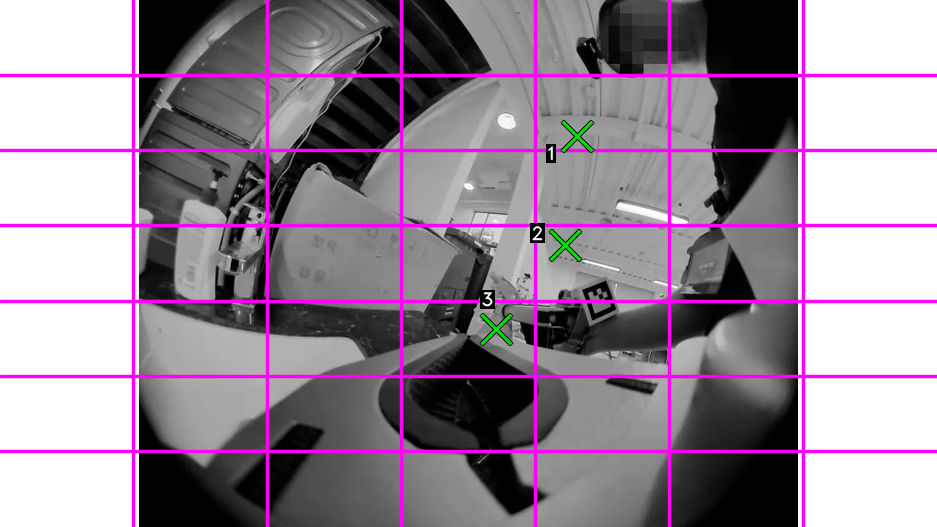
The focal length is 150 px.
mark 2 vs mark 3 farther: mark 2
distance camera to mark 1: 1.3 m
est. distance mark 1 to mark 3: 2.3 m
